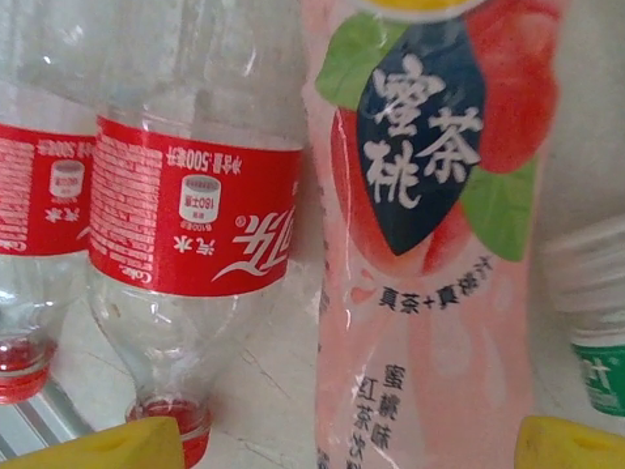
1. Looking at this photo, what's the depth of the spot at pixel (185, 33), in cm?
approx. 19.8 cm
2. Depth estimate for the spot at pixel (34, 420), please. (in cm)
approx. 25.2 cm
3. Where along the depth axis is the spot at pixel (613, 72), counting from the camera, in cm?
approx. 14.8 cm
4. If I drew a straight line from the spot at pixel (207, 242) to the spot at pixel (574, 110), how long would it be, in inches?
approx. 4.6 in
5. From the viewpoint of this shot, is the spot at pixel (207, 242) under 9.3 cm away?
no
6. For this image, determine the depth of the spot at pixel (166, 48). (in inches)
approx. 8.0 in
